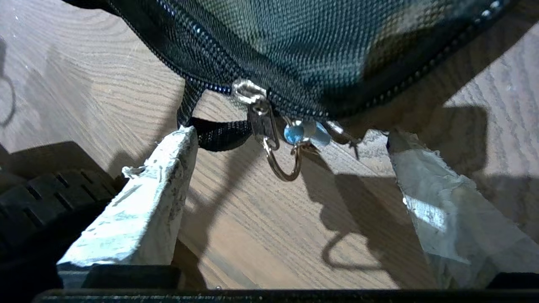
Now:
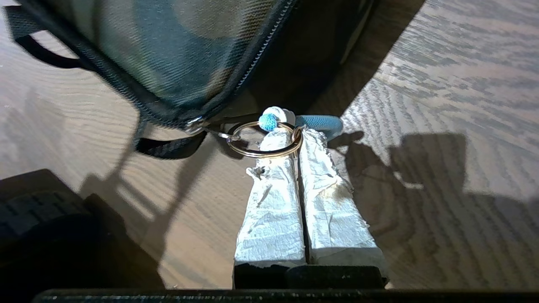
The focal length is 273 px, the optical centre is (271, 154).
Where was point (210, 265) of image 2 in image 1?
[263, 269]
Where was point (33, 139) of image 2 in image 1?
[56, 106]
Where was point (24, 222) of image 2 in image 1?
[48, 209]
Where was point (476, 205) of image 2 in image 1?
out of view
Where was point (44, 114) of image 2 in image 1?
[67, 78]
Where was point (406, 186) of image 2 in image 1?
out of view
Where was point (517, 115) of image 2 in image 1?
out of view
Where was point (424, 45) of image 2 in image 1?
out of view
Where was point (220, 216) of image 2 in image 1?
[280, 213]
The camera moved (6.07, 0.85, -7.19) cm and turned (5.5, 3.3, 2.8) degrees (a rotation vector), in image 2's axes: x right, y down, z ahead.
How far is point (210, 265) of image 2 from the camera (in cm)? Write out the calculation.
Same point in image 1: (263, 269)
Lens distortion: small
Corrected for the turn = (263, 269) rotated by (-5.5, -3.3, -2.8) degrees = (253, 302)
Disparity in x = 253 - 210 = 43 px
Pixels from centre = 253 - 271 = -18 px
Depth = (focal length * move right - pixels from centre * move ahead) / disparity = (273 * 6.07 - (-18) * (-7.19)) / 43 = (1657.11 - 129.42) / 43 = 1527.69 / 43 = 35.5 cm
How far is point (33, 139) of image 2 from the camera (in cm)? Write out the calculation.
Same point in image 1: (56, 106)
Lens distortion: small
Corrected for the turn = (56, 106) rotated by (-5.5, -3.3, -2.8) degrees = (30, 142)
Disparity in x = 30 - 33 = -3 px, too small to triangulate
Depth by eye: about 44.2 cm
